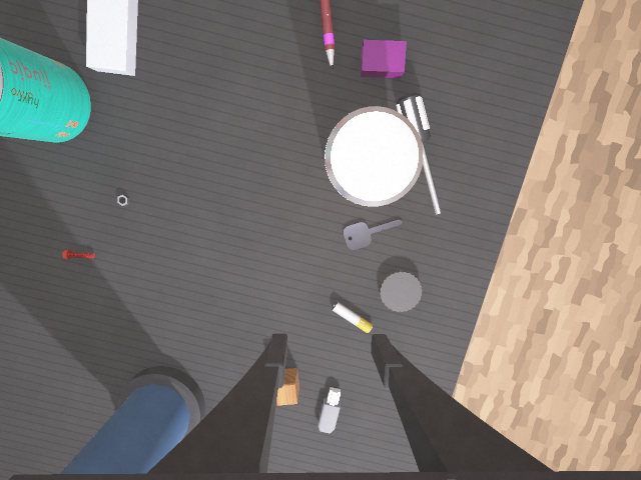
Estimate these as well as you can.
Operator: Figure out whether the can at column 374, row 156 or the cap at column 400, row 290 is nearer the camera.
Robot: That's the can.
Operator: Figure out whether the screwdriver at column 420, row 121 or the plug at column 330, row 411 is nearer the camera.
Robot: That's the screwdriver.
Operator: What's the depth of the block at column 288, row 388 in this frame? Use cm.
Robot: The depth is 38.2 cm.
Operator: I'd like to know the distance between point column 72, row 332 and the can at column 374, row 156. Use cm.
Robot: About 36.9 cm, straight-line.
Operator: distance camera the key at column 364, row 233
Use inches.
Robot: Depth: 15.2 in.
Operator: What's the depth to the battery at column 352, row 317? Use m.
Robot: 0.392 m or so.
